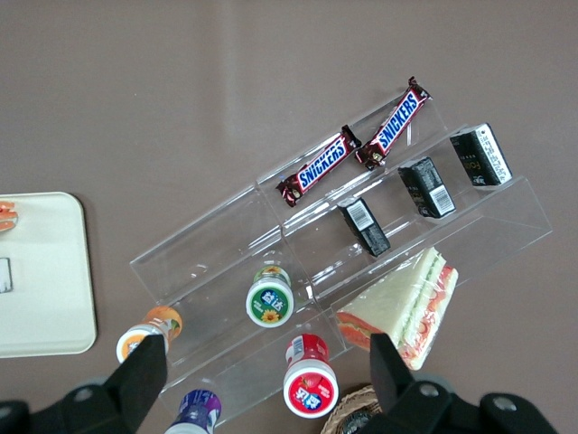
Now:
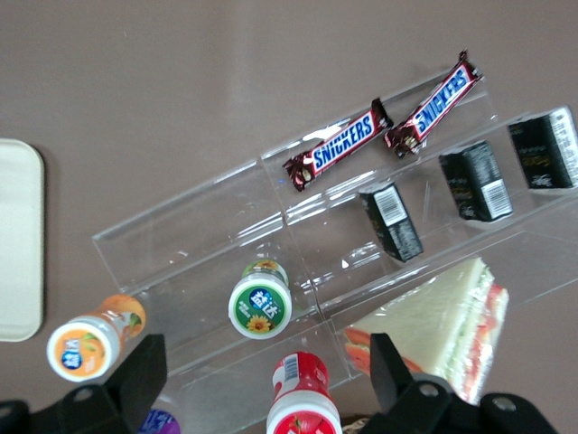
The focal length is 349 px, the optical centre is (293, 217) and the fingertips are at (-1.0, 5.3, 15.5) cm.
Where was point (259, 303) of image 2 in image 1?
[268, 300]
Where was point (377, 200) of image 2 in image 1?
[349, 212]
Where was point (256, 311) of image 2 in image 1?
[267, 307]
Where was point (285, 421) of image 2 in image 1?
[296, 381]
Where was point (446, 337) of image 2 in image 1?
[402, 310]
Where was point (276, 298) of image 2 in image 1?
[281, 295]
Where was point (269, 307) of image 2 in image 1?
[276, 303]
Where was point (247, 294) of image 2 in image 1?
[258, 295]
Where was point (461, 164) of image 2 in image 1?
[412, 175]
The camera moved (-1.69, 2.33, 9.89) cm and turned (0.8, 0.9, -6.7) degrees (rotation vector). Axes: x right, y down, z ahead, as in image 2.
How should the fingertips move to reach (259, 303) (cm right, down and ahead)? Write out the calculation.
In image 1: (268, 300)
Lens distortion: small
Corrected for the turn = (268, 300) rotated by (-0.8, -0.9, 6.7) degrees = (253, 301)
Shift in x = 253 − 259 = -6 px, too small to triangulate
Depth ≈ 30.3 cm
Right of the camera = (x − centre x) × depth ÷ focal length = (259 − 293) × 30.3 ÷ 349 = -3.0 cm
Down from the camera = (y − centre y) × depth ÷ focal length = (303 − 217) × 30.3 ÷ 349 = 7.5 cm
Offset = (right, down, depth) − fingertips = (-3.0, 7.5, 30.3) − (-1.0, 5.3, 15.5) = (-2.0, 2.2, 14.8) cm
Between the fingers? no
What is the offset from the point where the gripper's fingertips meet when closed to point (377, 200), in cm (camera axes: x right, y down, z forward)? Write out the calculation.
In image 1: (349, 212)
Lens distortion: small
Corrected for the turn = (349, 212) rotated by (-0.8, -0.9, 6.7) degrees = (343, 223)
Shift in x = 343 − 377 = -34 px
Pixels from centre = 343 − 293 = 50 px
Depth = (focal length × move right − pixels from centre × move ahead) ÷ shift = (349 × (-1.69) − 50 × 9.89) ÷ (-34) = (-589.81 − 494.5) ÷ (-34) = -1084.31 ÷ (-34) = 31.9 cm
Right of the camera = (x − centre x) × depth ÷ focal length = (377 − 293) × 31.9 ÷ 349 = 7.7 cm
Down from the camera = (y − centre y) × depth ÷ focal length = (200 − 217) × 31.9 ÷ 349 = -1.6 cm
Offset = (right, down, depth) − fingertips = (7.7, -1.6, 31.9) − (-1.0, 5.3, 15.5) = (8.7, -6.9, 16.4) cm
Between the fingers? no
